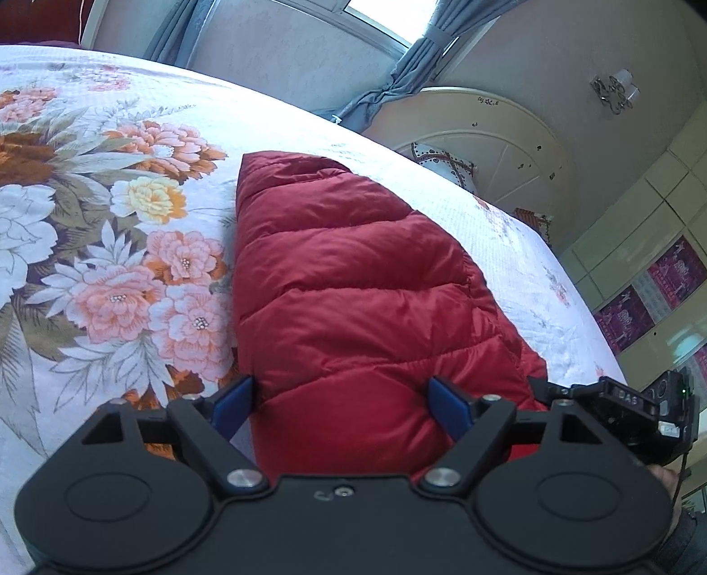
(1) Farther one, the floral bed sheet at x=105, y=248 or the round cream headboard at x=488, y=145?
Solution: Comparing how far the floral bed sheet at x=105, y=248 and the round cream headboard at x=488, y=145 are from the camera, the farther is the round cream headboard.
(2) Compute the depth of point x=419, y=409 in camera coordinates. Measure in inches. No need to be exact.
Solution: The z-distance from the camera to point x=419, y=409 is 6 inches.
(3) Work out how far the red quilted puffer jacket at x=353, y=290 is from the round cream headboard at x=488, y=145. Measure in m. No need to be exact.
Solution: The real-world distance between the red quilted puffer jacket at x=353, y=290 and the round cream headboard at x=488, y=145 is approximately 1.64 metres.
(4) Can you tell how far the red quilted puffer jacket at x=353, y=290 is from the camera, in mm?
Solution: From the viewpoint of this photo, the red quilted puffer jacket at x=353, y=290 is 178 millimetres away.
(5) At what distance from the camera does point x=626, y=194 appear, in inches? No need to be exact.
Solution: Point x=626, y=194 appears at a camera distance of 75 inches.
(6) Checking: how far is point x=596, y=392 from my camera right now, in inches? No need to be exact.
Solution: In camera coordinates, point x=596, y=392 has a depth of 7 inches.
